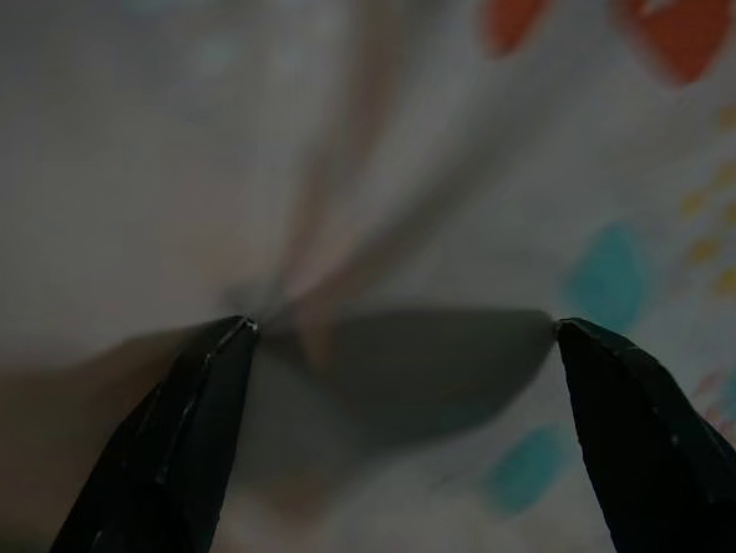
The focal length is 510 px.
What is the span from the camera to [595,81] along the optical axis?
95 millimetres

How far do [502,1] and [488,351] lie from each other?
69 mm

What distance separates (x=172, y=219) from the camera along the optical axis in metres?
0.088

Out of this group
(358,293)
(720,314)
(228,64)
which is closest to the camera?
(228,64)

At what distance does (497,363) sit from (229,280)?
0.062 metres

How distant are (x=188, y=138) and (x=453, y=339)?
0.218 feet

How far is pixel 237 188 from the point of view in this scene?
0.089 m

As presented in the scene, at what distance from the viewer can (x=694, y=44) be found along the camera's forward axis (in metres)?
0.098

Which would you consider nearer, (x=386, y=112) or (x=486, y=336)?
(x=386, y=112)

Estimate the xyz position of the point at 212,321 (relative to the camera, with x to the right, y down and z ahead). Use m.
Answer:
(-0.030, 0.009, 0.098)

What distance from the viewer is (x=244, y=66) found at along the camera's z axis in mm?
80

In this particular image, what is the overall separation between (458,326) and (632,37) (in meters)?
0.065

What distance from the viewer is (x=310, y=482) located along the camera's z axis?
0.114 metres

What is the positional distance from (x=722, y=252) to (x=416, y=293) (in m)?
0.078

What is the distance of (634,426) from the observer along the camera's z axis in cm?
8.0

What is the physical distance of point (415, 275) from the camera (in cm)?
10.4

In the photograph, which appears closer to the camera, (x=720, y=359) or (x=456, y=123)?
(x=456, y=123)

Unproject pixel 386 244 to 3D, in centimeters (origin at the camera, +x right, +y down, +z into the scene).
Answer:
(0.4, -0.6, 10.0)

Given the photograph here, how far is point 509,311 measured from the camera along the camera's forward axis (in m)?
0.112

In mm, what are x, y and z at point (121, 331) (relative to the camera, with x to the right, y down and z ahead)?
(-45, 10, 92)

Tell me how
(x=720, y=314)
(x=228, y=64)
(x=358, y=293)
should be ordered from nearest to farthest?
(x=228, y=64), (x=358, y=293), (x=720, y=314)

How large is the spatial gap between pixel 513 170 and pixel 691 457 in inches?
2.24
